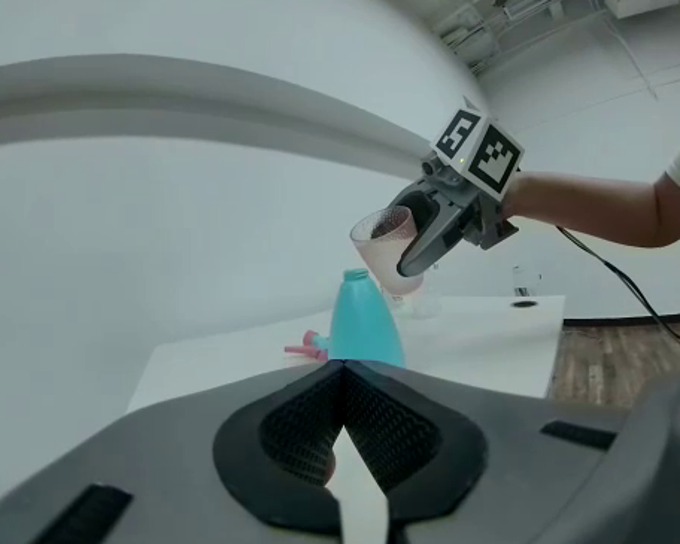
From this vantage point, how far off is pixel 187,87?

Pixel 187,87 sits about 465 mm away.

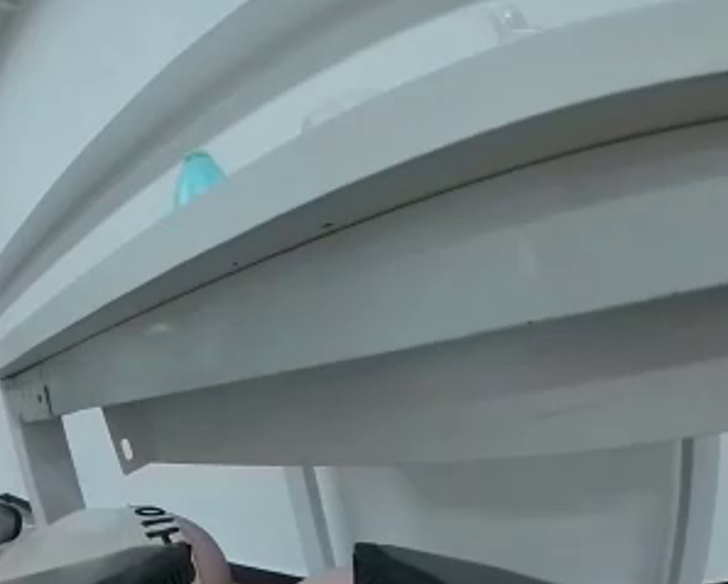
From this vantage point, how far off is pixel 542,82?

Pixel 542,82 sits about 87 mm away.

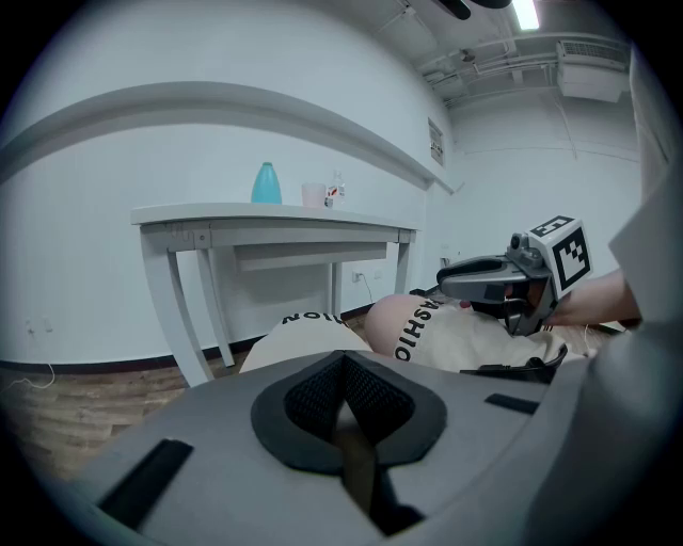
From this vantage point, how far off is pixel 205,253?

Pixel 205,253 sits about 591 mm away.

